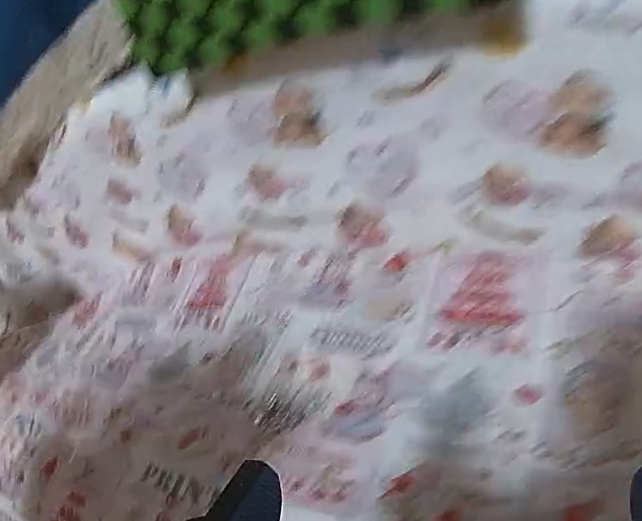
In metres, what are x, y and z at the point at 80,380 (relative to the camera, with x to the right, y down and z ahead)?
(-0.169, 0.074, 0.325)

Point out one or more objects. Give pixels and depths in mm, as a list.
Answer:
- printed tablecloth [458, 230]: 262 mm

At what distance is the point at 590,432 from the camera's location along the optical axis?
16.9cm

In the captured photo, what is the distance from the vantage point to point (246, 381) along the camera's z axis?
0.257 meters

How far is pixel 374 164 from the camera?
0.257 meters

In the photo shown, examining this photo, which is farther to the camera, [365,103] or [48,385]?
[48,385]

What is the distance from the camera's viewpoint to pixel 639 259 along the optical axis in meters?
0.217

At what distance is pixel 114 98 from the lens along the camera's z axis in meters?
0.301

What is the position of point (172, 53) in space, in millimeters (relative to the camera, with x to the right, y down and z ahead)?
(-75, -98, 229)

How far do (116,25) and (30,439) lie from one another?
0.264 m

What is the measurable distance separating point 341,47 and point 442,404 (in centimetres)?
16.2

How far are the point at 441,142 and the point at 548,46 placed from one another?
69 mm

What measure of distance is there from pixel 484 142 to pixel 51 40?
0.275 meters

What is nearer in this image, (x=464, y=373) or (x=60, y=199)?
(x=464, y=373)

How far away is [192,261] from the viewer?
0.364 metres

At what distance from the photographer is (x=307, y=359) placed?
25.6 cm

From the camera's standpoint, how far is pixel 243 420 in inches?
9.36
